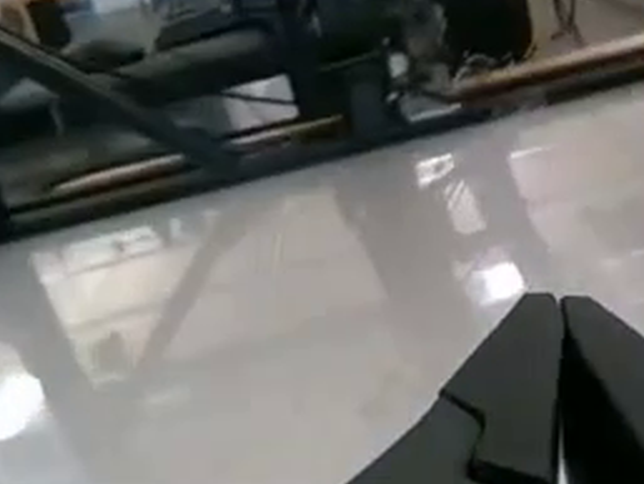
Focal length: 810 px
Of the spot at (394,472) and the spot at (459,84), the one farther from the camera is the spot at (459,84).
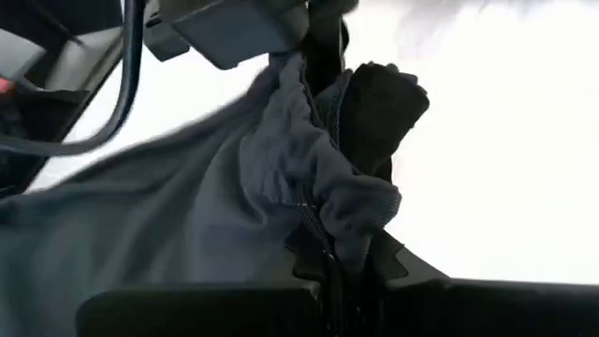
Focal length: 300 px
Of the spot at (339,225) and the spot at (148,110), the one farther from the camera is the spot at (148,110).
